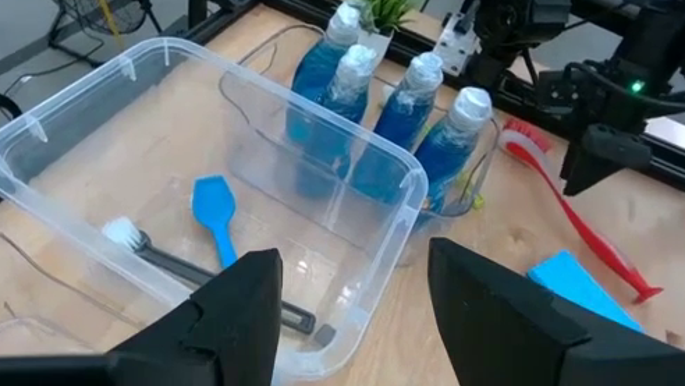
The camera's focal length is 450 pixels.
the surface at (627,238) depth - 56.9 cm.
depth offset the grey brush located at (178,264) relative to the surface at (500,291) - 30.2 cm.
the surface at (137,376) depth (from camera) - 3.9 cm.
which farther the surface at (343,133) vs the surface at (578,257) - The surface at (578,257).
